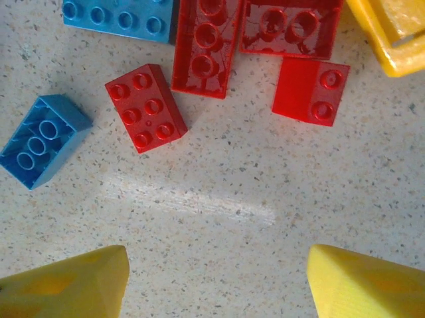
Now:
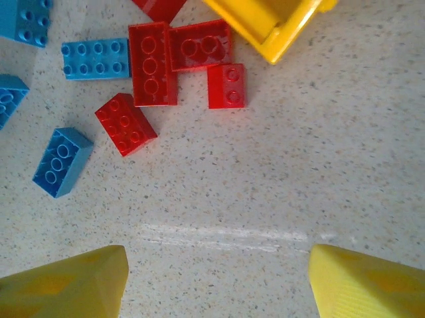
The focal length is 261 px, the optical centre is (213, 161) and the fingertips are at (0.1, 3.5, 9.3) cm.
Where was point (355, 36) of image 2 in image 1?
out of view
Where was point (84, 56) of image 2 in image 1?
out of view
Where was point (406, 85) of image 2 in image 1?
out of view
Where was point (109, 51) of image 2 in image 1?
out of view
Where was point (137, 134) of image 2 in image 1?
[167, 129]
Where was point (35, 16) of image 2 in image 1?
out of view
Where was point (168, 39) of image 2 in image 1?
[244, 1]
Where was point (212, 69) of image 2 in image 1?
[295, 60]
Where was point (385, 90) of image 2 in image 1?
out of view
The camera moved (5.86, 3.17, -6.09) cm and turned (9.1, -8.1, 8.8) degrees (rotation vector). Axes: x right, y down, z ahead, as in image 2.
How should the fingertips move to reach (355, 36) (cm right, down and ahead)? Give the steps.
Same point in image 1: out of view, so can't triangulate
Depth: about 19.1 cm
Right of the camera: about 10.6 cm
Down from the camera: about -9.3 cm
From the fingertips = (right, down, depth) - fingertips = (10.6, -9.3, 19.1) - (0.1, 3.5, 9.3) = (10.5, -12.8, 9.8) cm
Would closing now pinch that exact spot? no
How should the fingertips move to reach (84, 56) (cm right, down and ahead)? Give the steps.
Same point in image 1: out of view, so can't triangulate
Depth: about 22.1 cm
Right of the camera: about -11.1 cm
Down from the camera: about -9.0 cm
From the fingertips = (right, down, depth) - fingertips = (-11.1, -9.0, 22.1) - (0.1, 3.5, 9.3) = (-11.2, -12.5, 12.8) cm
Would closing now pinch that exact spot? no
